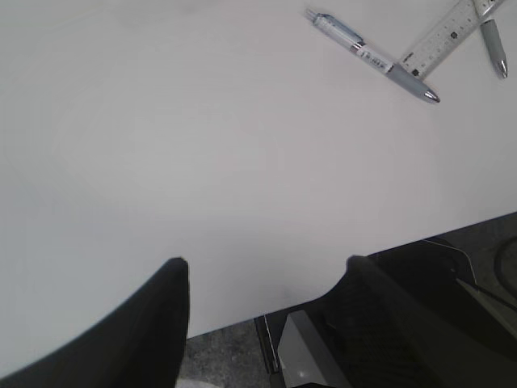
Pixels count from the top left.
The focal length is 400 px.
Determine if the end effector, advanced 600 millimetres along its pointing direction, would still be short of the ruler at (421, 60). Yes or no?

no

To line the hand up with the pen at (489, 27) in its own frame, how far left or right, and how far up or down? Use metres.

0.21 right, 0.07 up

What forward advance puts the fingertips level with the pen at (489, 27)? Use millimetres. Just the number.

304

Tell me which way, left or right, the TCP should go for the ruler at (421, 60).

right

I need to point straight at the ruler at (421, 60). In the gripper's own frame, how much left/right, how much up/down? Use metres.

0.15 right, 0.04 up

